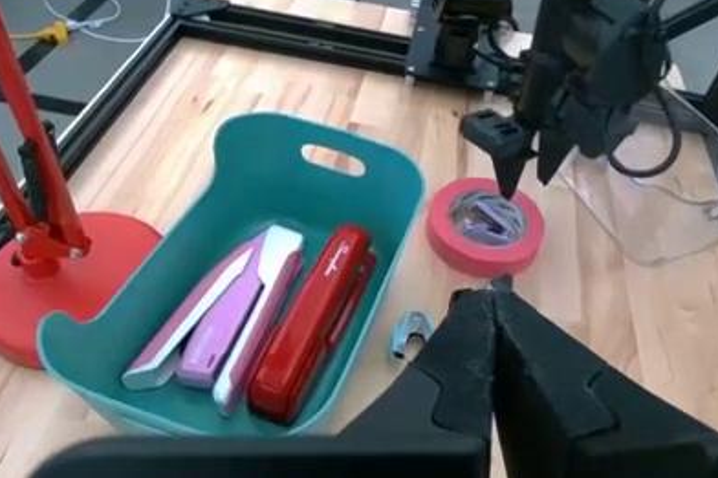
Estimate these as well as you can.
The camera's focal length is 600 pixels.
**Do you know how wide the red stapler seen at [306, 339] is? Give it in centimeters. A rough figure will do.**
It's about 5cm across.

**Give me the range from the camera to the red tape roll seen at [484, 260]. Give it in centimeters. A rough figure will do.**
Roughly 57cm.

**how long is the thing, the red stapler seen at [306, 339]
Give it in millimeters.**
Probably 168mm.

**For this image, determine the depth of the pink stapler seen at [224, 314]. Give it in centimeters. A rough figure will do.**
I'd say 47cm.

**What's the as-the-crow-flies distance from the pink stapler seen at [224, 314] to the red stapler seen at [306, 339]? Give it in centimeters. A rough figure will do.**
About 7cm, straight-line.

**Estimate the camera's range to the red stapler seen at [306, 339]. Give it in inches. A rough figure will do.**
It's roughly 17in from the lens.

